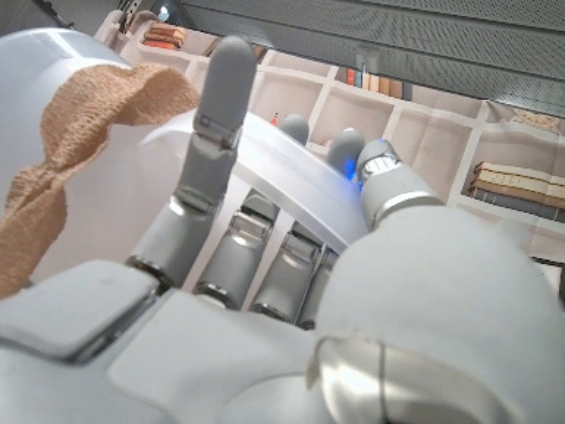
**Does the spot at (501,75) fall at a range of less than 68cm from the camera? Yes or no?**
No.

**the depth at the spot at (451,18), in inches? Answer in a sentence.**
The distance between the lens and the spot at (451,18) is 52.3in.

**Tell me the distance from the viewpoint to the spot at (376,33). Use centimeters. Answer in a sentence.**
The range from the camera to the spot at (376,33) is 159.3cm.

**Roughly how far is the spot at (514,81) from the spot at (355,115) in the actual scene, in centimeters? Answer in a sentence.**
The real-world distance between the spot at (514,81) and the spot at (355,115) is approximately 112.1cm.

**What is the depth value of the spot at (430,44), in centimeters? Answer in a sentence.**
Measured from the camera, the spot at (430,44) is 148.2cm away.

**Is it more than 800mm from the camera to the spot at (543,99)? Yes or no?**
Yes.

